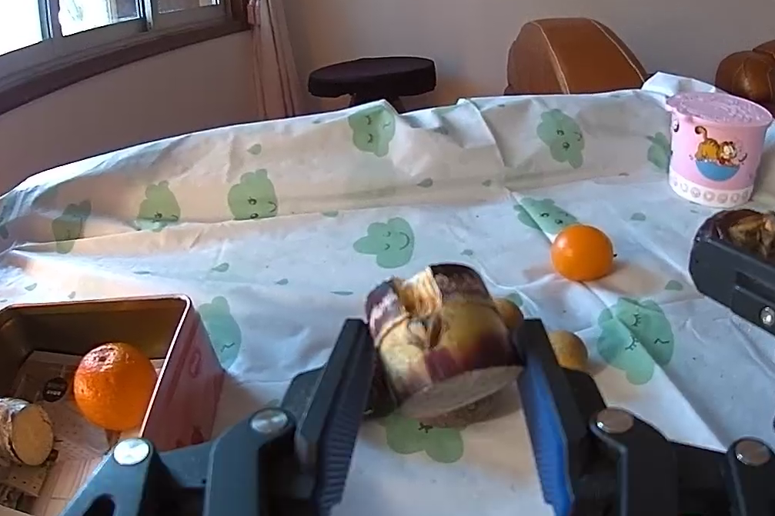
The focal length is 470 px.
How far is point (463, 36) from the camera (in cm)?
237.2
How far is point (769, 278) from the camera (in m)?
0.10
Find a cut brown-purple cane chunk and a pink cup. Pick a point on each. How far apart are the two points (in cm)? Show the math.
Cut brown-purple cane chunk: at (440, 334), depth: about 9.9 cm
Pink cup: at (718, 129), depth: about 33.5 cm
Difference across the image: about 24.7 cm
Depth difference = 33.5 - 9.9 = 23.6 cm
Straight-line distance = sqrt(difference across the image^2 + depth difference^2) = sqrt(24.7^2 + 23.6^2) = 34.2 cm
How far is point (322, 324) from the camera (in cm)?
25.1
